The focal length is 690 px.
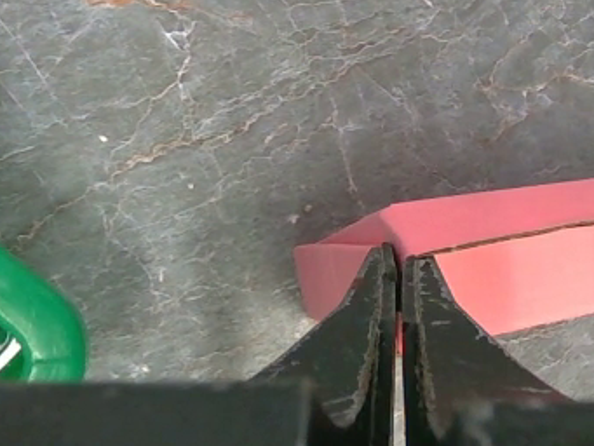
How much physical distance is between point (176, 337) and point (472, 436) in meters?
0.19

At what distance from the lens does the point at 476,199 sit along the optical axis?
15.7cm

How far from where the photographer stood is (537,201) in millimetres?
159

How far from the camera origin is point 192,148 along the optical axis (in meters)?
0.22

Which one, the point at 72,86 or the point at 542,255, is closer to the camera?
the point at 542,255

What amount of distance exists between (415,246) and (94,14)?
13.4 centimetres

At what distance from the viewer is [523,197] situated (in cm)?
15.9

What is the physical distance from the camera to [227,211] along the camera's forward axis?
22.4 centimetres

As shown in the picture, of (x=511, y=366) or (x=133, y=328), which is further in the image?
(x=133, y=328)

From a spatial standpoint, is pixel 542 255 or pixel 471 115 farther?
pixel 471 115

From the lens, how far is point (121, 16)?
0.719 ft

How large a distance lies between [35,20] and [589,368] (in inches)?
8.83

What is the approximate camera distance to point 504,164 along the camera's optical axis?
24.5cm

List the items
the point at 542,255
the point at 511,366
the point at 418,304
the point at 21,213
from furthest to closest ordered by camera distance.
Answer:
the point at 21,213
the point at 542,255
the point at 418,304
the point at 511,366

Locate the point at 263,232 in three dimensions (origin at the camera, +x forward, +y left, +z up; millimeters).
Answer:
(226, 10, -3)

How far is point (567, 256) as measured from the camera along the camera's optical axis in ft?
0.51

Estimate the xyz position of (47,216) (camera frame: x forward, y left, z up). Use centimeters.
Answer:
(21.4, 7.2, 0.2)

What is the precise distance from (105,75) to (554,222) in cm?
14.2

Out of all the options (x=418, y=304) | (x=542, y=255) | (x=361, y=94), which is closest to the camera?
(x=418, y=304)

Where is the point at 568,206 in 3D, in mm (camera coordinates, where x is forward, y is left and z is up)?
(158, -66, 4)

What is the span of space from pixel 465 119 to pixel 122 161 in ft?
0.39

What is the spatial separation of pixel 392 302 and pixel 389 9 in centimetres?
14.9

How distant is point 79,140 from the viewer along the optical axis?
21.6 centimetres
